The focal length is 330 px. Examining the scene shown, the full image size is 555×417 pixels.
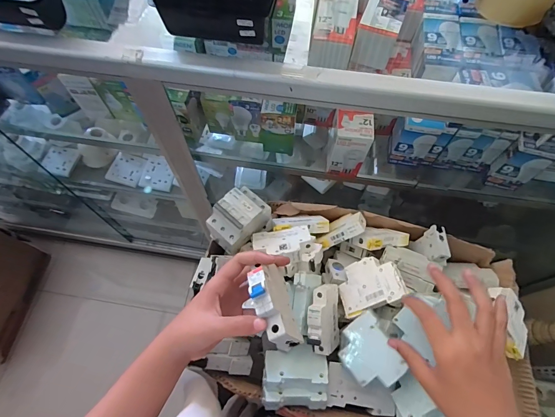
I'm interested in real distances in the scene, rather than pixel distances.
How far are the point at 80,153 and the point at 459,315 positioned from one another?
3.172 ft

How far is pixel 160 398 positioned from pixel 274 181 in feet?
2.492

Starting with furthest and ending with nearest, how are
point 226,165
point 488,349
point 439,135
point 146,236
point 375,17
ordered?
point 146,236 → point 226,165 → point 439,135 → point 375,17 → point 488,349

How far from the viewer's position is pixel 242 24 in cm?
41.1

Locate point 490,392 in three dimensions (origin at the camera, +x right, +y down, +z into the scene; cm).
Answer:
(18.2, 15.7, 27.9)

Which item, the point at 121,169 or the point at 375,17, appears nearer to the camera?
the point at 375,17

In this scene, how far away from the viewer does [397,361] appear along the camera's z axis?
14.86 inches

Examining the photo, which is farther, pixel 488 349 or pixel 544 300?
pixel 544 300

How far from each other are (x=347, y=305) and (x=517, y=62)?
477 mm

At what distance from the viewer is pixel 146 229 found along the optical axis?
1249 mm

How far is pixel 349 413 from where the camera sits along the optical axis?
1.323 ft

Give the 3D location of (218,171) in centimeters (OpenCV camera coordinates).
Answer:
(-15.7, -9.9, 87.4)

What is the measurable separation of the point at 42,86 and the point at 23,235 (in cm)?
104.7

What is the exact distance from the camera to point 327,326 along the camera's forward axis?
0.409m

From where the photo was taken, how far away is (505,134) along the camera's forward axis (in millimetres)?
561

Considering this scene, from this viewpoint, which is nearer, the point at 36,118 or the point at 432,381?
the point at 432,381

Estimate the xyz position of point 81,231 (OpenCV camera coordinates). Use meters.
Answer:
(-0.892, 0.106, 1.491)

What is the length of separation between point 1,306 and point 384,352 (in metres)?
1.427

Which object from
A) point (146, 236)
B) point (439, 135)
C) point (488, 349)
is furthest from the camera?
point (146, 236)

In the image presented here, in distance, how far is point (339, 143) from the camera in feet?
1.805

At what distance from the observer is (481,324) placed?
11.77 inches

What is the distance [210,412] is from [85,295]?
172.6cm

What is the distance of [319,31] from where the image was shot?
49.1 centimetres
